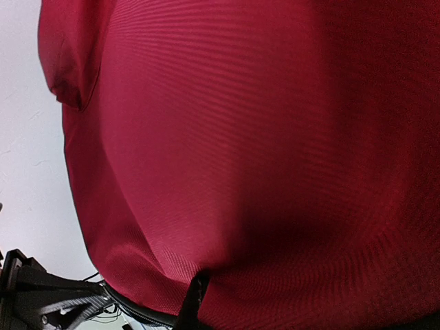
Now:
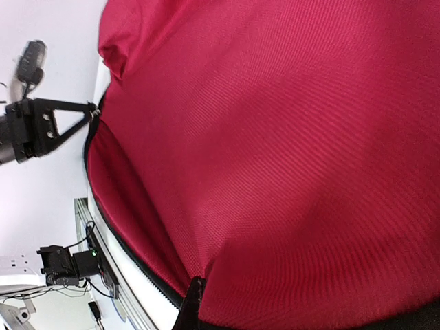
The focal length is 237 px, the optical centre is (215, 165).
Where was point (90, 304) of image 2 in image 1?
[123, 326]
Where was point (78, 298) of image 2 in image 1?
[111, 323]
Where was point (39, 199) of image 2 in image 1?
[51, 237]
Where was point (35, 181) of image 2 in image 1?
[43, 220]
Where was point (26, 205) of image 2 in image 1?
[40, 246]
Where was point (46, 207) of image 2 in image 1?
[60, 244]
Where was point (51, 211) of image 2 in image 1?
[66, 246]
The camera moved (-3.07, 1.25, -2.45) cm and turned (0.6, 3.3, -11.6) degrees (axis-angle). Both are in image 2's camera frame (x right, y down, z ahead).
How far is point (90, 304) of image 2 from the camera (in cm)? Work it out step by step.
Match in image 1: (123, 326)
Lens distortion: too large to triangulate
Depth by eye ≈ 69.6 cm
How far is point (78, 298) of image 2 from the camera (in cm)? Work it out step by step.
Match in image 1: (111, 323)
Lens distortion: too large to triangulate
Depth by eye ≈ 75.8 cm
